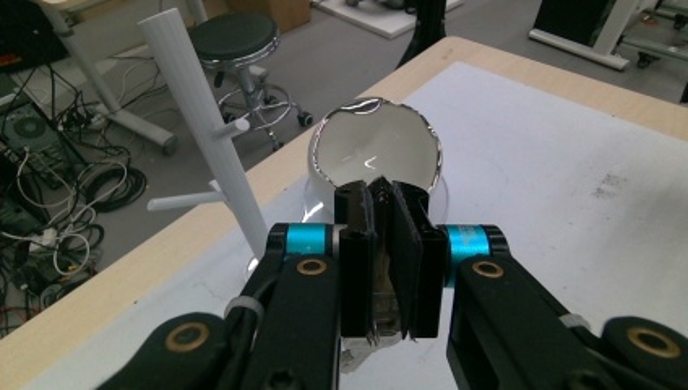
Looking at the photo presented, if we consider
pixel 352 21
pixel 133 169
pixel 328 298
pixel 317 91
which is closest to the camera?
pixel 328 298

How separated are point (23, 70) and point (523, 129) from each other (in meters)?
2.666

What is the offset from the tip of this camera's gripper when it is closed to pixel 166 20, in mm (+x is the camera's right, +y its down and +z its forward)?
(-92, -88, 48)

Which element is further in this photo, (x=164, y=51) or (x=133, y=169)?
(x=133, y=169)

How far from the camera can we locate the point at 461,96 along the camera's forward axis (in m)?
0.541

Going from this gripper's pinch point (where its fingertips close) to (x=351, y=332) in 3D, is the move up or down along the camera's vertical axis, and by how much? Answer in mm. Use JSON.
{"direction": "down", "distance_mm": 25}

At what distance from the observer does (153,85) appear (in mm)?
1823

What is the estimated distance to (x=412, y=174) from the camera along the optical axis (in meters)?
0.377

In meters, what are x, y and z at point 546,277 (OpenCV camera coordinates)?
(0.197, 0.080, 0.342)

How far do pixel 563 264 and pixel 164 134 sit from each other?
1.483m

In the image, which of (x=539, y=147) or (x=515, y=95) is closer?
(x=539, y=147)

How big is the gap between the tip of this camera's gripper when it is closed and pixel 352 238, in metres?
0.033

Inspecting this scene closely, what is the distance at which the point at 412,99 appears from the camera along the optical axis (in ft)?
1.782

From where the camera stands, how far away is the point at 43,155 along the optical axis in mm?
1274

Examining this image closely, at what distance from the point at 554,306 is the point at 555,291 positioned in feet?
1.054

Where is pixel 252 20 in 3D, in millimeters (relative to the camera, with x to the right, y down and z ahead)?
(-321, -609, 1223)

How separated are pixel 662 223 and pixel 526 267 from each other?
0.166 meters

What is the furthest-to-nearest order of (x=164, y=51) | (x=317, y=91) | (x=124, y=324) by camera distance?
(x=317, y=91) > (x=124, y=324) > (x=164, y=51)

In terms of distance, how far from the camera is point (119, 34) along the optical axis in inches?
58.48

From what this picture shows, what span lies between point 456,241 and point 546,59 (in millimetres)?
2053

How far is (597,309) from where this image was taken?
31.9 cm

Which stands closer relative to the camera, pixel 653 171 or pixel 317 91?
pixel 653 171

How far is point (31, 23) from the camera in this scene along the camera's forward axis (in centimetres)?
191.8

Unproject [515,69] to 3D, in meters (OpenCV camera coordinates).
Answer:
(0.299, -0.220, 0.613)

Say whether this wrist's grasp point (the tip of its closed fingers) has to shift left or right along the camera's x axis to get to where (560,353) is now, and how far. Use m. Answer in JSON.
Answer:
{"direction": "right", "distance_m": 0.022}

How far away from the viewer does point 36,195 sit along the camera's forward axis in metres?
1.301

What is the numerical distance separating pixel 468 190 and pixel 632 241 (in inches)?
6.69
